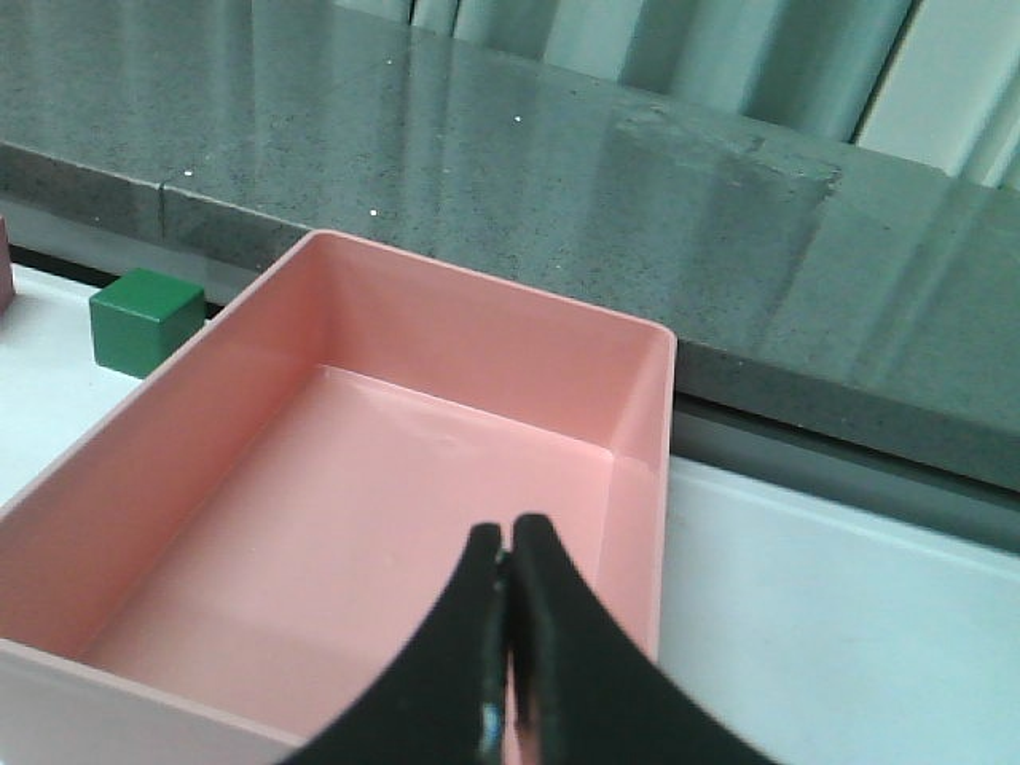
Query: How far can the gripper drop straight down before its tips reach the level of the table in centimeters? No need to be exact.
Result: around 24 centimeters
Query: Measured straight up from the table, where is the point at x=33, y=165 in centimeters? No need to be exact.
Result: around 9 centimeters
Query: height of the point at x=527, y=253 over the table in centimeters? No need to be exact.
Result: around 9 centimeters
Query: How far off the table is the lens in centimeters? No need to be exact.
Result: around 33 centimeters
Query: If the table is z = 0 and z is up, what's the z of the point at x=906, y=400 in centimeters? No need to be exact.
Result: around 9 centimeters
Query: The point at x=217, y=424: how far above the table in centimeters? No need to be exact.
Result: around 5 centimeters
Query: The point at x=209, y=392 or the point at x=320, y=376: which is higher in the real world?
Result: the point at x=209, y=392
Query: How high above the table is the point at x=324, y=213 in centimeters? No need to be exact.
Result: around 10 centimeters
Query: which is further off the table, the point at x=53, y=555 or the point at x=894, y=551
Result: the point at x=53, y=555
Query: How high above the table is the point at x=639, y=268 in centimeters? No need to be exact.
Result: around 9 centimeters
